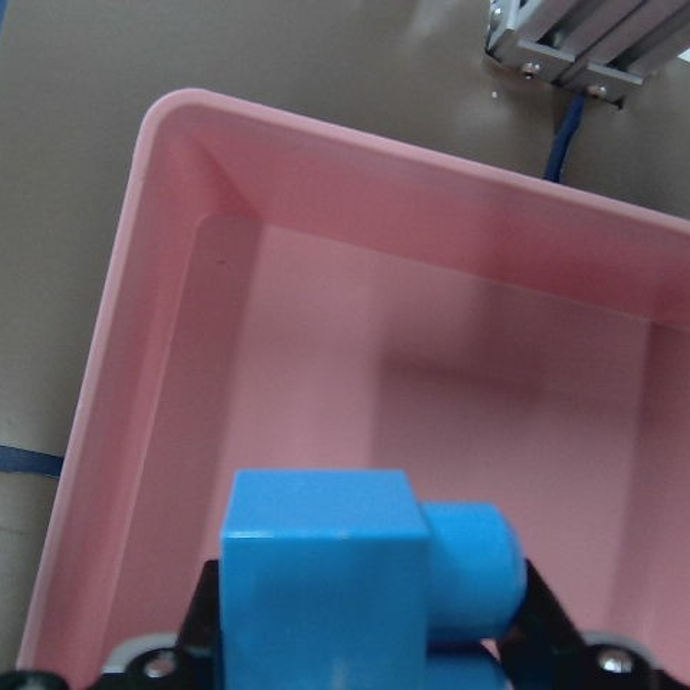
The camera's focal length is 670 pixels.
Input: Compute the x-y correction (end-effector frame, no approach) needed to point the gripper at the blue block @ column 324, row 568.
Output: Slide 1.2 centimetres left and 2.4 centimetres up.
Input: distance from camera to the blue block @ column 324, row 568?
Output: 11.7 centimetres or so.
